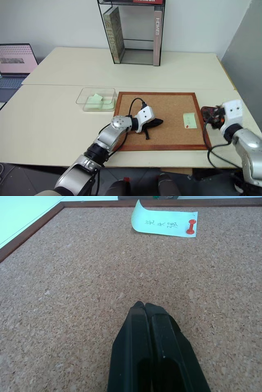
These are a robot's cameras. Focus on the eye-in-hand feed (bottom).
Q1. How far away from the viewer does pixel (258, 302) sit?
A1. Close to 102 mm.

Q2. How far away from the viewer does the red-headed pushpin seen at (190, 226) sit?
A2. Close to 155 mm.

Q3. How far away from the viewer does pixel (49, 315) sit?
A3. Close to 114 mm.

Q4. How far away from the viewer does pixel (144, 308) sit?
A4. Close to 93 mm.

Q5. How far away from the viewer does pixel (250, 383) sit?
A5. Close to 76 mm.

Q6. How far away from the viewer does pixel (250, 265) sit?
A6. Close to 124 mm.

